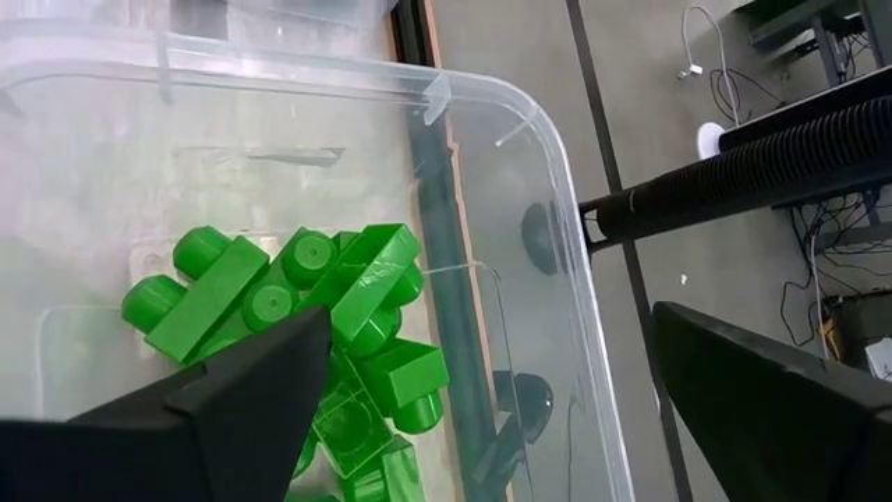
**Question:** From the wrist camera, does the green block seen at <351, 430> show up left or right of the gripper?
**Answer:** Left.

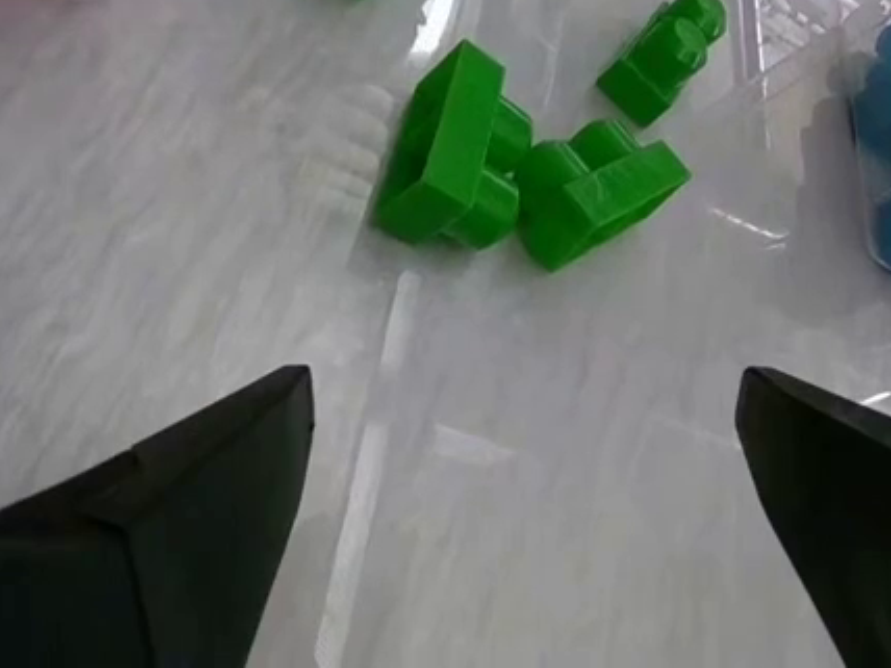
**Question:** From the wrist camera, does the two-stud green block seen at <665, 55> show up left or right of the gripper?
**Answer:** Right.

